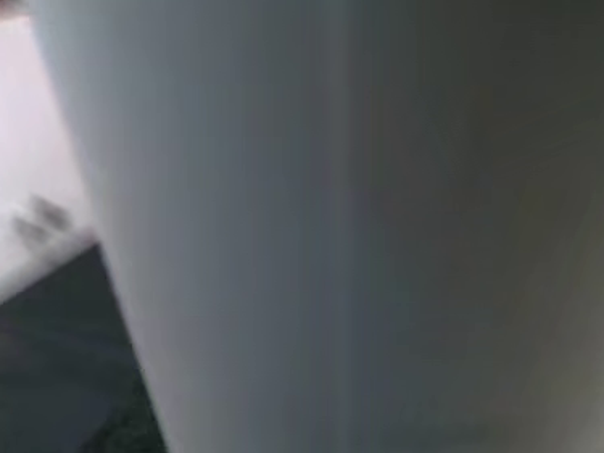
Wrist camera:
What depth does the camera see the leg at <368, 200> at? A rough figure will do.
~4 cm

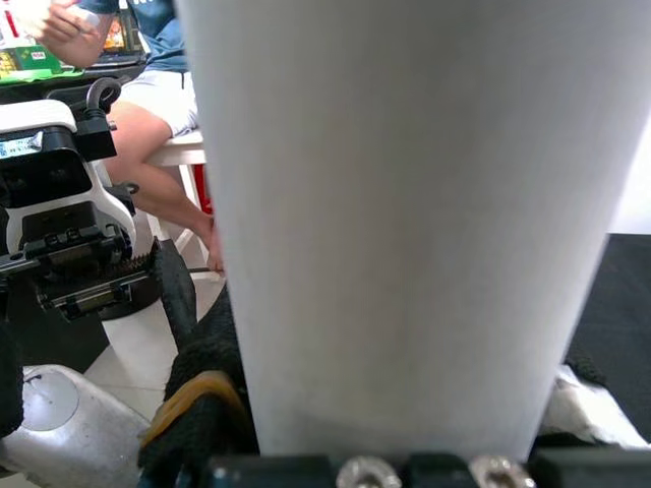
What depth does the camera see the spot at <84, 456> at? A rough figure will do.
~34 cm

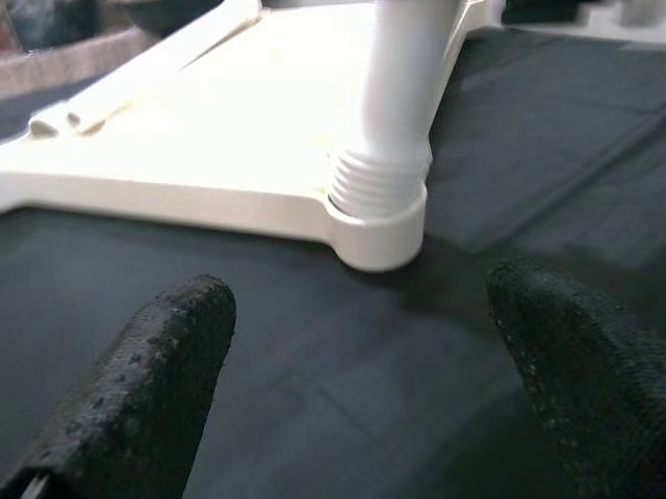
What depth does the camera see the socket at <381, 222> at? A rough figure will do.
~22 cm

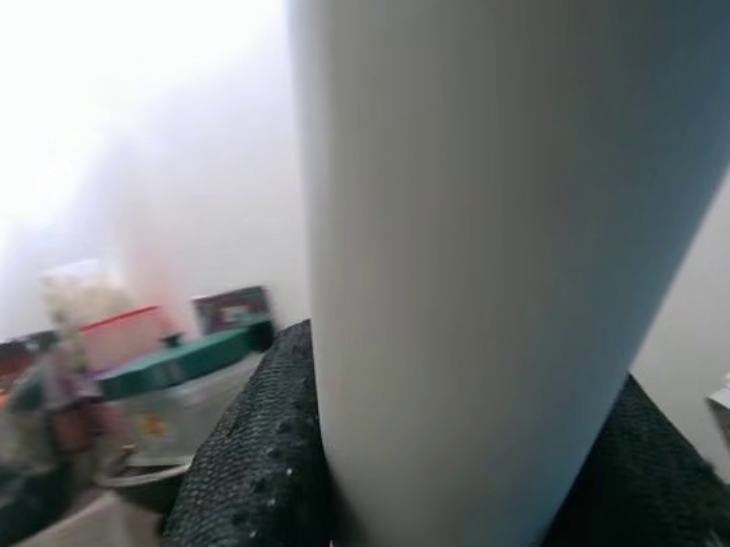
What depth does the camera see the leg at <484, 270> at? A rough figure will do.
~6 cm

